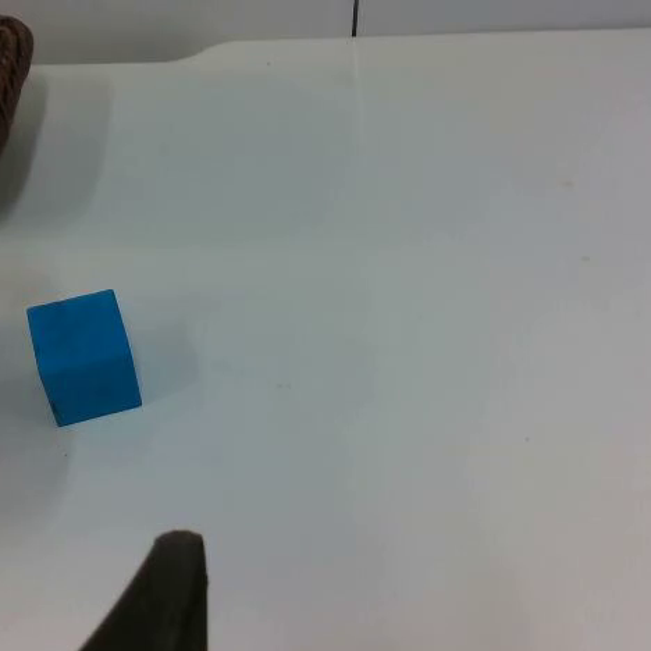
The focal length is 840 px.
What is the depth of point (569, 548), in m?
0.416
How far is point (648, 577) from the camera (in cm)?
40.5
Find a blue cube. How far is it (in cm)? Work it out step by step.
Location: (79, 340)
Edge pixels: (69, 300), (98, 416)
Size in the image = √((98 − 69)² + (416 − 300)²) = 120 px
Actual size ≈ 6.6 cm
Distance from the camera = focal length × actual size / size in the image = 840 × 6.6 / 120 = 46.2 cm
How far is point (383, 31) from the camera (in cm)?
72.4
